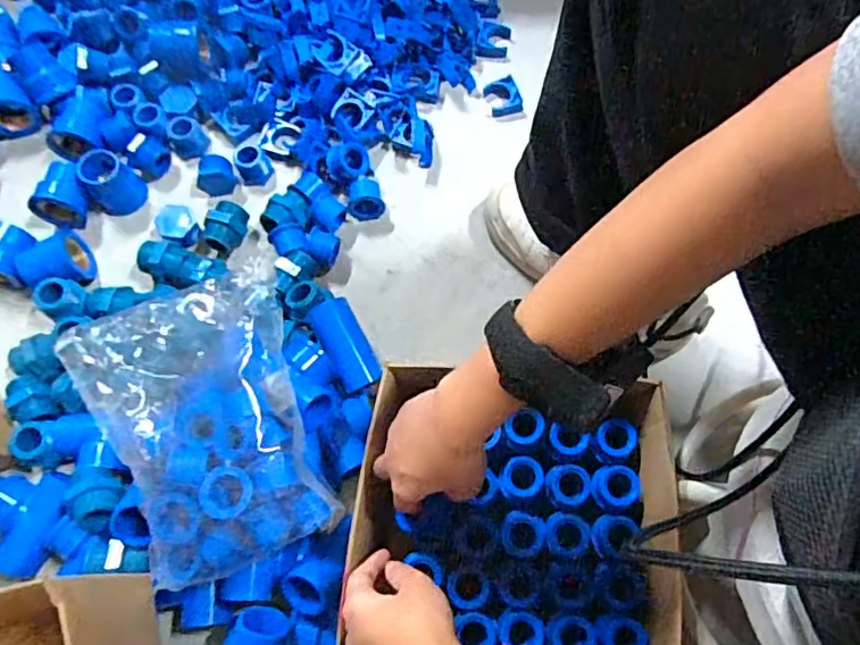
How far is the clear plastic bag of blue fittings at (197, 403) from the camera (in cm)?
49.0
